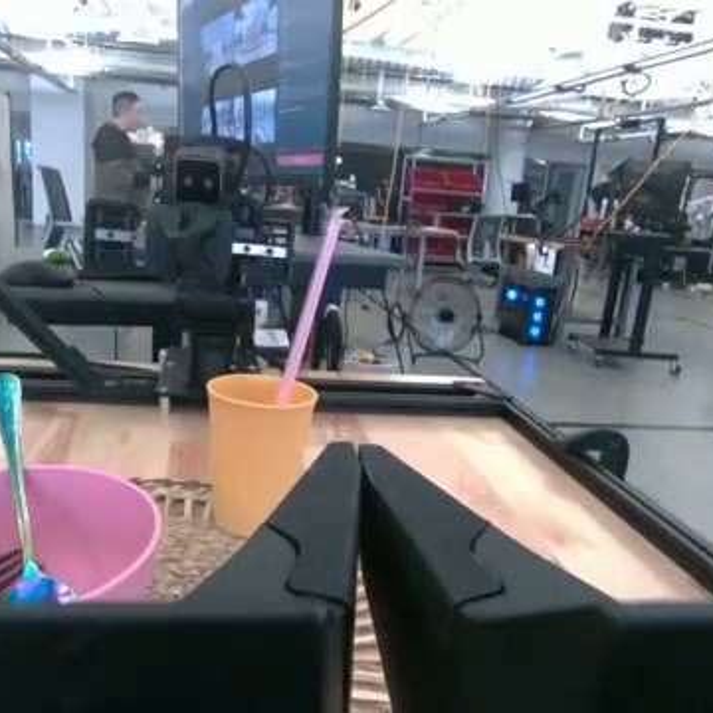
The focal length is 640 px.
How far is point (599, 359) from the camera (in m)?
5.169
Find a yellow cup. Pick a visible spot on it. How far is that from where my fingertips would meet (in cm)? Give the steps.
Where the fingertips would meet: pixel (360, 469), depth ≈ 10.9 cm
Yellow cup: pixel (262, 432), depth ≈ 45.0 cm
Ahead = object depth − fingertip depth = 45.0 − 10.9 = 34.1 cm
Right of the fingertips ≈ -3.6 cm
Down from the fingertips ≈ 3.2 cm
Straight-line distance = √(ahead² + right² + down²) = √(34.1² + (-3.6)² + 3.2²) = 34.4 cm
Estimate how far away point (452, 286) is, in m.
5.123
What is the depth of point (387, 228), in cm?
519.0
